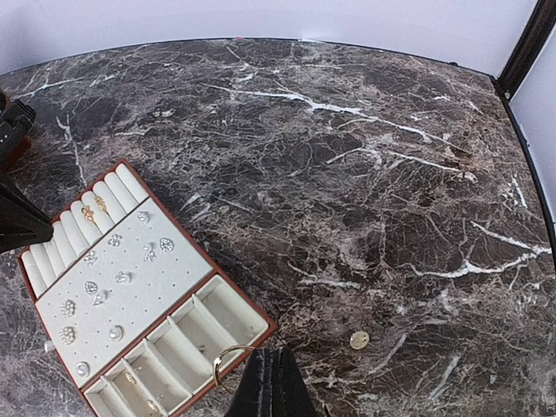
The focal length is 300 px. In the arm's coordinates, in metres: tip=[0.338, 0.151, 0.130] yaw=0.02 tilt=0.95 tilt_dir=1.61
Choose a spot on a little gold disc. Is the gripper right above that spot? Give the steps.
Little gold disc: pixel (360, 338)
Spot straight below the gripper: (276, 360)
Error right in the image ≈ 0.062 m
Error up in the image ≈ 0.013 m
Image right, in the arm's axes = (cos(yaw), sin(yaw)) = (cos(0.02), sin(0.02)) = (1.000, 0.020)
Image up, in the arm's axes = (-sin(yaw), cos(yaw)) = (-0.020, 1.000)
Move = error right × image right + error up × image up = 0.062 × (1.000, 0.020) + 0.013 × (-0.020, 1.000) = (0.062, 0.014) m
New position = tip + move = (0.338, 0.151) + (0.062, 0.014) = (0.400, 0.165) m
Length of the move = √(0.062² + 0.014²) = 0.064 m
Lined up (within 0.02 m)? 0.064 ≥ 0.02, so no
